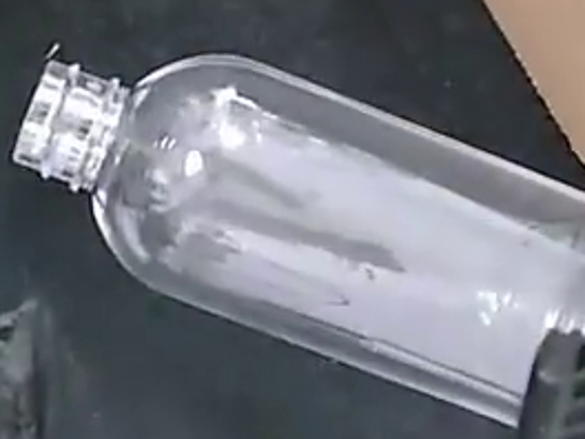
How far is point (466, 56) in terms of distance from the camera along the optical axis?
0.206 meters

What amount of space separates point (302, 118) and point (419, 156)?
0.065ft

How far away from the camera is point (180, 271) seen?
0.519ft

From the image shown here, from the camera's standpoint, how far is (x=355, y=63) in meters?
0.201

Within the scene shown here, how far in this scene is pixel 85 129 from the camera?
0.157 meters

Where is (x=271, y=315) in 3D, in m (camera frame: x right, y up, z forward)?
(-0.003, -0.015, 0.163)

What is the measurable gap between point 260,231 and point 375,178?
20mm

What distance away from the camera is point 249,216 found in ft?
0.509

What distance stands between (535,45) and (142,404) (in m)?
0.100

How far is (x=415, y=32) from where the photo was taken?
20.3cm

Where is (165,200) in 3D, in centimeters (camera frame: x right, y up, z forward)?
(-1.9, 0.3, 15.4)

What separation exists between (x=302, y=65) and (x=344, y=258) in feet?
0.177

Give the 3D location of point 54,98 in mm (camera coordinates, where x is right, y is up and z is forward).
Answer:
(-38, 19, 157)

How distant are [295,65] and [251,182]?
1.98 inches

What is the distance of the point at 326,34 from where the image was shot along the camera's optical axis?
0.199 metres

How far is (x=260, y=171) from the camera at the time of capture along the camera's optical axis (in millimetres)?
155

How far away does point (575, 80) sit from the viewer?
193 mm

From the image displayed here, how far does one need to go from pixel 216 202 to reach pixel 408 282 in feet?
0.106
